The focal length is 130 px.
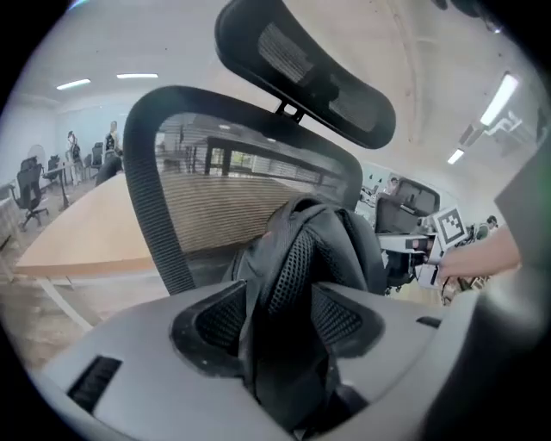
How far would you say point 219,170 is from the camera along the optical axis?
0.173m

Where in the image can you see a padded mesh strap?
(293, 257)

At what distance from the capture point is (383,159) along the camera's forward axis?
174.34 inches

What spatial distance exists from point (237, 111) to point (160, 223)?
0.187m

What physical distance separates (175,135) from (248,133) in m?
0.099

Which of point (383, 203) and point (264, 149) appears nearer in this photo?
point (264, 149)

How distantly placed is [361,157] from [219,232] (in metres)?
6.740

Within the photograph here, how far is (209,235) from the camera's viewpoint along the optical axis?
20.5 centimetres

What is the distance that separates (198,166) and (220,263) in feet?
0.567

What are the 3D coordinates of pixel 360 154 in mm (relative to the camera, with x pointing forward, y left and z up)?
(4830, -3702, 2922)

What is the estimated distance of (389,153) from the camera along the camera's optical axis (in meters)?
4.055

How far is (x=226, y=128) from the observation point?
148mm

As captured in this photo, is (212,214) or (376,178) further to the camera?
(376,178)

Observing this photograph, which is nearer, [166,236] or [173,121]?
[173,121]

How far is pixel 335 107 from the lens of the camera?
0.173m

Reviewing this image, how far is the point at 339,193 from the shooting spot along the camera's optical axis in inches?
13.59

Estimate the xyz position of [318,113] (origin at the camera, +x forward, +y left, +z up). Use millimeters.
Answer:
(168, -68, 172)

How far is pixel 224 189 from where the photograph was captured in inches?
7.46
